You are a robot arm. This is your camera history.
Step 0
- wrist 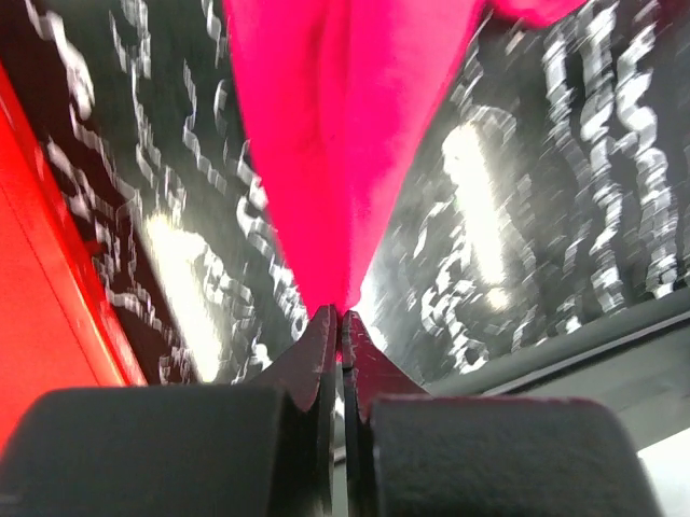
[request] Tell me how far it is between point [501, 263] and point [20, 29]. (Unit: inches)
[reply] ~14.5 inches.
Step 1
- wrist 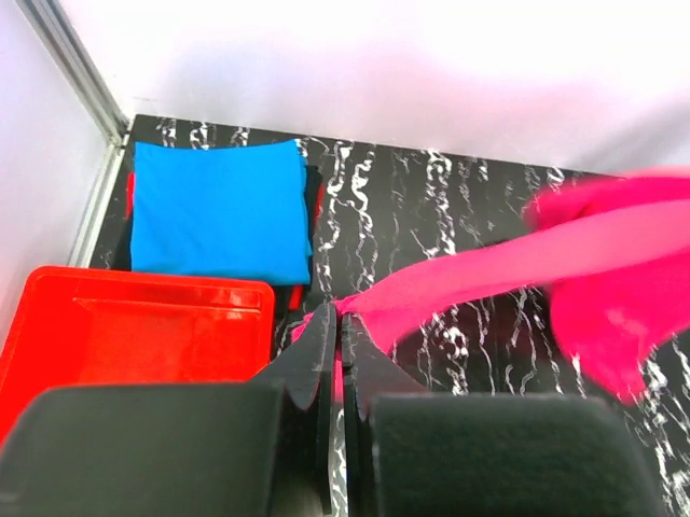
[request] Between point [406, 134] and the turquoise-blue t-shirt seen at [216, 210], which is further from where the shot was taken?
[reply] Point [406, 134].
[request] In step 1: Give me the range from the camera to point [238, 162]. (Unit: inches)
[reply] ~23.3 inches.
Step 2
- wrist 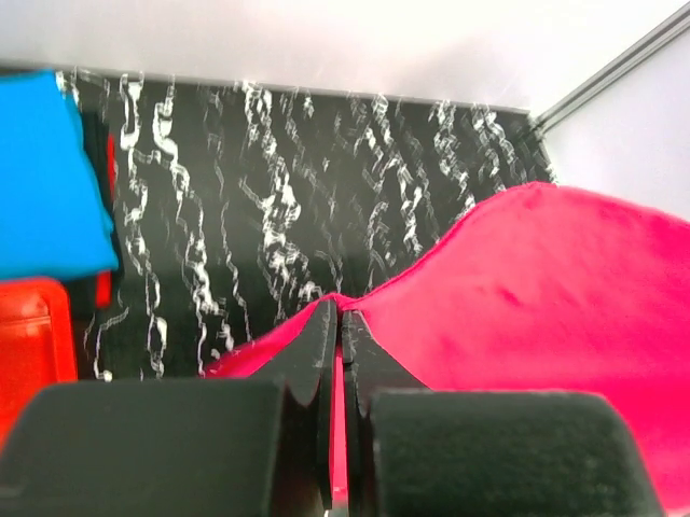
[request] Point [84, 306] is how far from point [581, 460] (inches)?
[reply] ~19.1 inches.
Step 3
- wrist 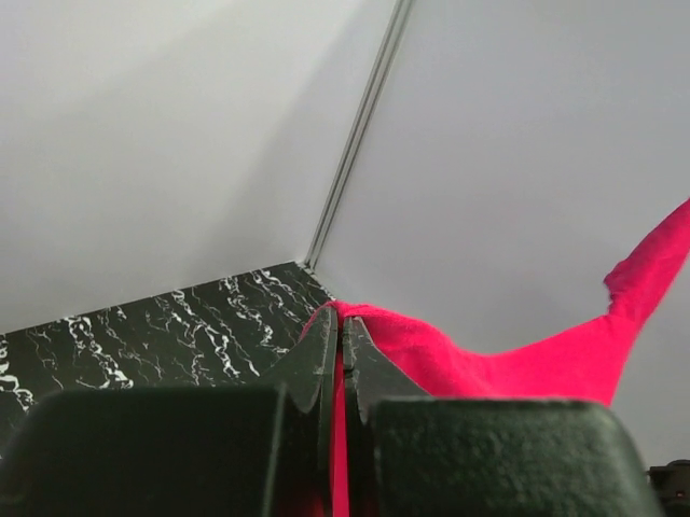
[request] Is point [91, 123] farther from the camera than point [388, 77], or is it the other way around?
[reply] Point [388, 77].
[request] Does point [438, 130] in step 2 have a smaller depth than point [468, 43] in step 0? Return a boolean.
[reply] False
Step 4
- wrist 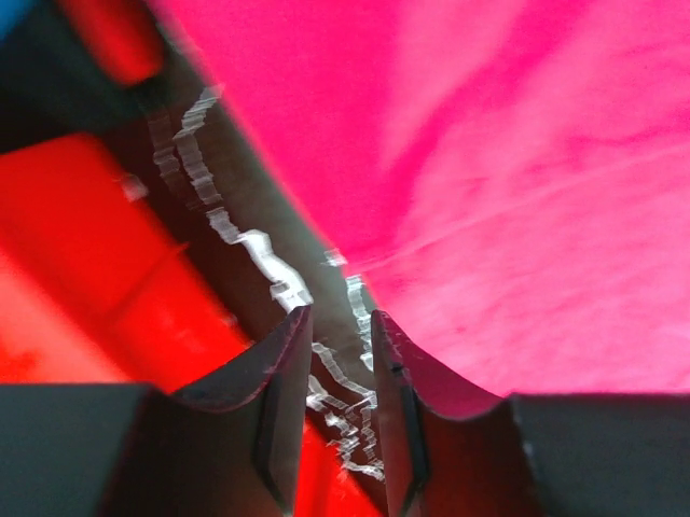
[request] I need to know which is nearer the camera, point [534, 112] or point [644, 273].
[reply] Point [534, 112].
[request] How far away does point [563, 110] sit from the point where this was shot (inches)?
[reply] ~5.6 inches.
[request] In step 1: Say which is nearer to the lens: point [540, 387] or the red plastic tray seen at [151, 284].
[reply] The red plastic tray seen at [151, 284].
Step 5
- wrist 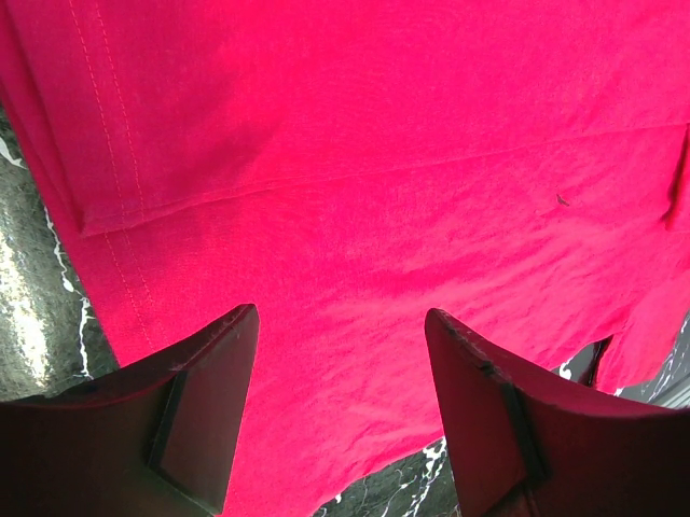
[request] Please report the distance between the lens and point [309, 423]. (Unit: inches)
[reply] ~9.7 inches.
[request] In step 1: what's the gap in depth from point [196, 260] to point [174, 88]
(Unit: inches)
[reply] ~3.4 inches.
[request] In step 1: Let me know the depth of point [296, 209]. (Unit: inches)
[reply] ~22.7 inches.
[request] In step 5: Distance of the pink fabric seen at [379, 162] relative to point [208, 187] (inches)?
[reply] ~3.1 inches.
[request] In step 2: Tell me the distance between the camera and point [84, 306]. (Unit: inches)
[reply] ~16.7 inches.
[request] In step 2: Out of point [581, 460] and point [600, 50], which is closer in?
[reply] Point [581, 460].
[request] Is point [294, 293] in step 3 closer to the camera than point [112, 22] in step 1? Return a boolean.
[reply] False
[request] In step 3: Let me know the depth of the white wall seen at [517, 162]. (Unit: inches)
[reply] ~33.6 inches.
